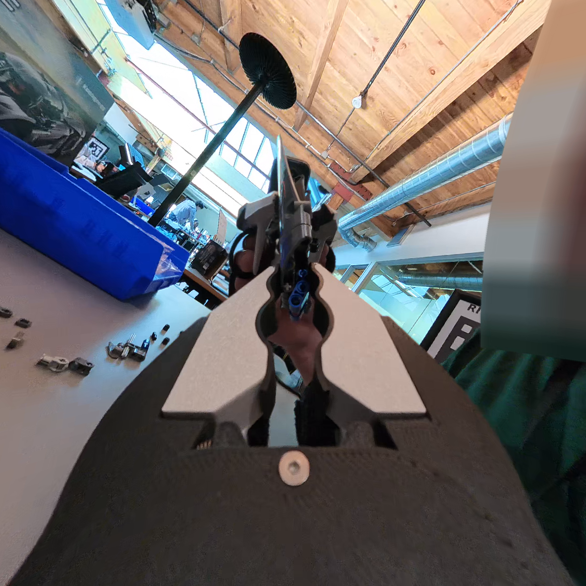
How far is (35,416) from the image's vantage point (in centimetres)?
15.3

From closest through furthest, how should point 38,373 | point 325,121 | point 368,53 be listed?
point 38,373 → point 368,53 → point 325,121

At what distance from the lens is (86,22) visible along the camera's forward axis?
178.21 inches

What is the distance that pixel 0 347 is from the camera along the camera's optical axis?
0.179 meters

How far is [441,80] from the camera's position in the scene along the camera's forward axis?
2414 mm

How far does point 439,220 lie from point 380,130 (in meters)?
1.489

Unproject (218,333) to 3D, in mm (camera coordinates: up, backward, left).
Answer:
(-14, -87, 25)

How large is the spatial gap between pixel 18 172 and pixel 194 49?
503.0cm

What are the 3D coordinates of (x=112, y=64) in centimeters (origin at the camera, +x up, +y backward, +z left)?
(445.8, -497.2, 352.2)

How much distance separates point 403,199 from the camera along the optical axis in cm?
292.4

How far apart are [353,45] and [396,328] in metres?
3.730

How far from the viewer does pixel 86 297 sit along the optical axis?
32.1cm

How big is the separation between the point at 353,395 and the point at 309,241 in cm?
8.1

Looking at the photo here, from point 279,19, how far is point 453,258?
343.0cm

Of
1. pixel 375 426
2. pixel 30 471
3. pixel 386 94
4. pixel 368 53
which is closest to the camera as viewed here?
pixel 375 426

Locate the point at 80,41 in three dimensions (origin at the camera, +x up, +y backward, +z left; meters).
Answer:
(4.596, -4.658, 3.869)

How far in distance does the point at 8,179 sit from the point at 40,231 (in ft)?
0.223

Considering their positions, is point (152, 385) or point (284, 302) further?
point (284, 302)

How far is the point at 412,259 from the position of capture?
361.3 centimetres

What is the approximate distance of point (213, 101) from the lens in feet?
15.939

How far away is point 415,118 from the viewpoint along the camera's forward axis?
261.1 centimetres

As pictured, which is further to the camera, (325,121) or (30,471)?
(325,121)

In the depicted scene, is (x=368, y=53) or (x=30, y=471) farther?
(x=368, y=53)
